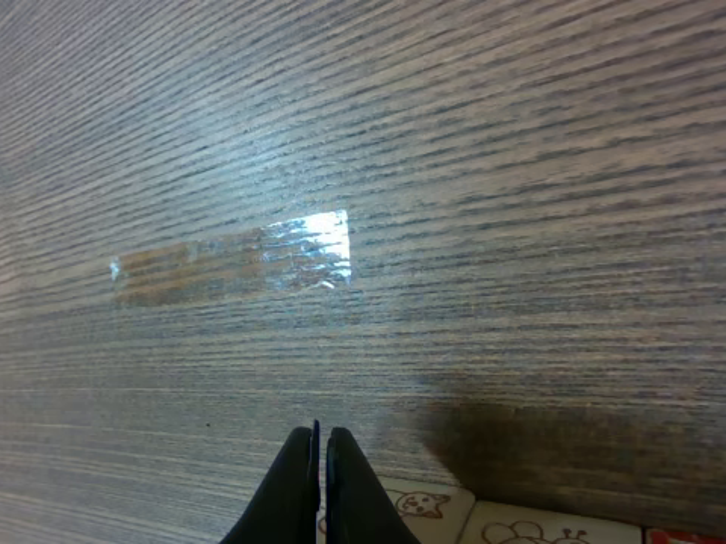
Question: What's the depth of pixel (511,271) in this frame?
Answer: 9.9 cm

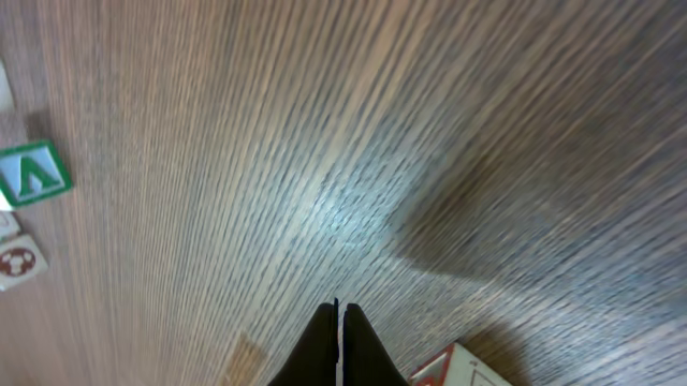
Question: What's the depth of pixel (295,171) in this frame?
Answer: 11.3 cm

